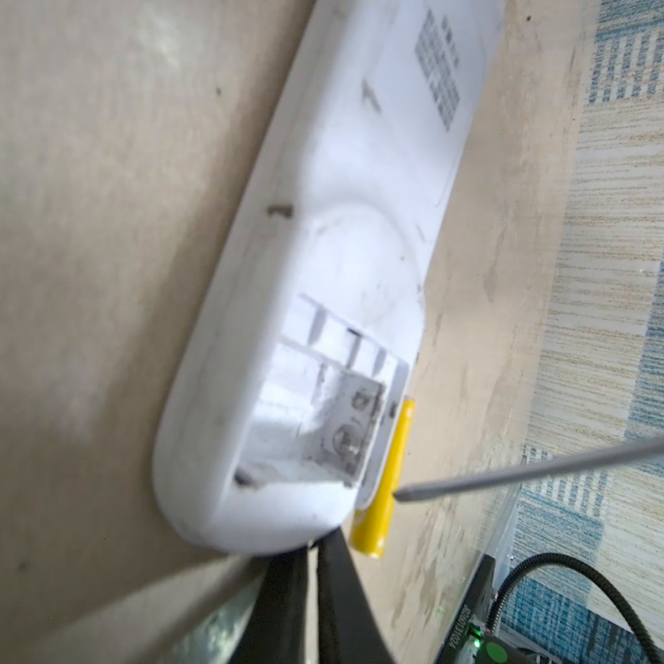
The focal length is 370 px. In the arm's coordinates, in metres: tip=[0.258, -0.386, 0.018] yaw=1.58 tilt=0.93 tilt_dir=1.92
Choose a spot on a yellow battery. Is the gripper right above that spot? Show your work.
Yellow battery: at (370, 529)
Where the gripper would land: (292, 526)
Error right in the picture ≈ 0.018 m
Error up in the picture ≈ -0.005 m
Picture right, in the arm's axes = (cos(yaw), sin(yaw)) = (cos(1.58), sin(1.58)) = (-0.009, 1.000)
Picture up, in the arm's axes = (-sin(yaw), cos(yaw)) = (-1.000, -0.009)
Move = error right × picture right + error up × picture up = 0.018 × (-0.009, 1.000) + (-0.005) × (-1.000, -0.009) = (0.005, 0.018) m
Target = tip + move = (0.258, -0.386) + (0.005, 0.018) = (0.263, -0.368) m
Distance to move = √(0.005² + 0.018²) = 0.019 m
Lined up (within 0.02 m)? 0.019 < 0.02, so yes
